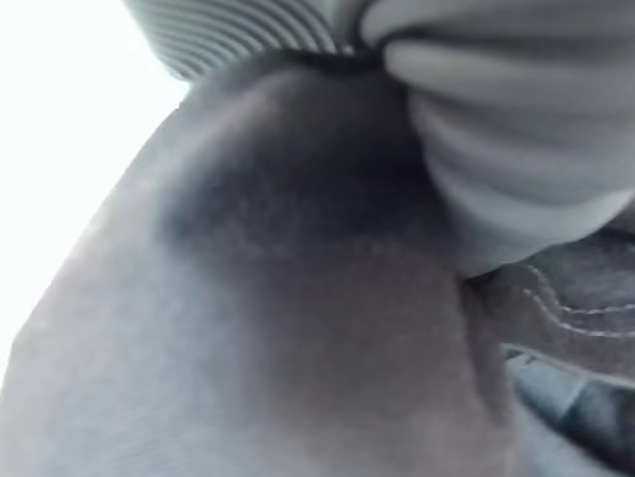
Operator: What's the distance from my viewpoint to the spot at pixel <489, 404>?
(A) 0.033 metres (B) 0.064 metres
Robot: B
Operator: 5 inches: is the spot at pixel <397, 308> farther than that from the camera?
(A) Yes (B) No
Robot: B
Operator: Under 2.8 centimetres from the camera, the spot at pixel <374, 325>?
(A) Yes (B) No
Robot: B
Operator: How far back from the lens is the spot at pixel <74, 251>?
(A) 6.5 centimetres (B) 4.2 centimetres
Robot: A
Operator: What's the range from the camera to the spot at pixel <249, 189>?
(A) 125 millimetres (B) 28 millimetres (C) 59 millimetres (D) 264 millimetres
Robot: C
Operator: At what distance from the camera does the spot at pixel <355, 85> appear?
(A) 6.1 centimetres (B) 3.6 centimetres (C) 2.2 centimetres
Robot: A
